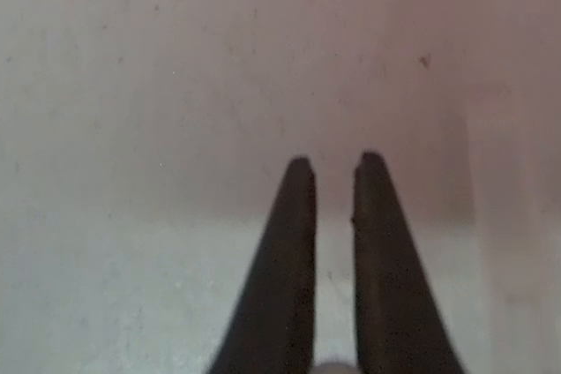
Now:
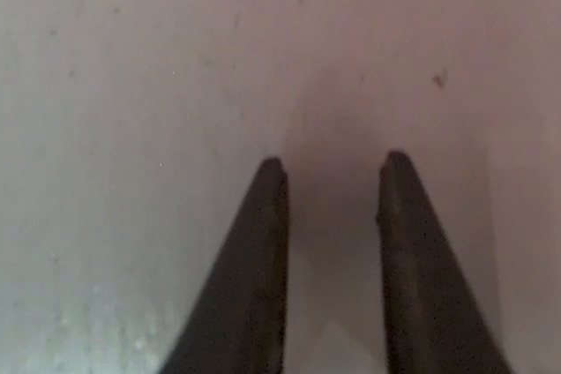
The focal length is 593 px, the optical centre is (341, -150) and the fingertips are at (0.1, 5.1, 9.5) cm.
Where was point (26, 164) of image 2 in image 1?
[84, 136]
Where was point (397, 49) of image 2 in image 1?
[388, 35]
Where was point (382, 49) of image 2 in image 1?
[376, 35]
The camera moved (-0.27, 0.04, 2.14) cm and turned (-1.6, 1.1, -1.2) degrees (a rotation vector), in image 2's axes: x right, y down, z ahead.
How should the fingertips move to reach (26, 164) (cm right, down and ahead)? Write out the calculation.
Match in image 1: (84, 136)
Lens distortion: small
Without the rotation = (84, 136) rotated by (1.6, -1.1, 1.2) degrees = (68, 113)
Disparity in y = 113 - 164 = -51 px
Pixels from centre = 113 - (-150) = 263 px
Depth = (focal length * move down - pixels from centre * move ahead) / disparity = (593 * 0.04 - 263 * 2.14) / (-51) = (23.72 - 562.82) / (-51) = -539.1 / (-51) = 10.6 cm
Right of the camera: about -5.6 cm
Down from the camera: about 5.2 cm
Offset = (right, down, depth) - fingertips = (-5.6, 5.2, 10.6) - (0.1, 5.1, 9.5) = (-5.7, 0.1, 1.1) cm
Between the fingers? no
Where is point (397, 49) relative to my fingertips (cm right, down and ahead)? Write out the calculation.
Match in image 1: (388, 35)
Lens distortion: small
Without the rotation = (388, 35) rotated by (1.6, -1.1, 1.2) degrees = (373, 18)
Disparity in y = 18 - 49 = -31 px
Pixels from centre = 18 - (-150) = 168 px
Depth = (focal length * move down - pixels from centre * move ahead) / disparity = (593 * 0.04 - 168 * 2.14) / (-31) = (23.72 - 359.52) / (-31) = -335.8 / (-31) = 10.8 cm
Right of the camera: about 1.0 cm
Down from the camera: about 3.4 cm
Offset = (right, down, depth) - fingertips = (1.0, 3.4, 10.8) - (0.1, 5.1, 9.5) = (0.9, -1.7, 1.3) cm
Between the fingers? no
